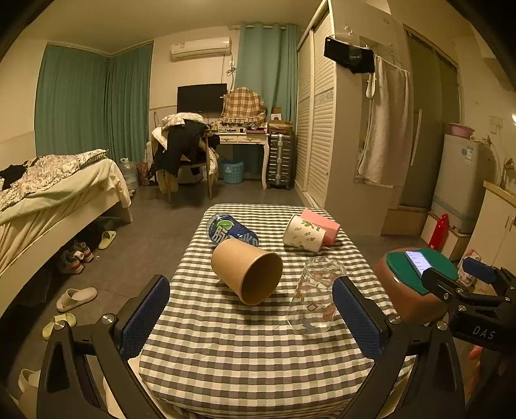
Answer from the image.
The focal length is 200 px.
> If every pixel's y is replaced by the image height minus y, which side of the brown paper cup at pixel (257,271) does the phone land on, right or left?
Right
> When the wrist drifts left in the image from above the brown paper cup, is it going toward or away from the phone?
Away from
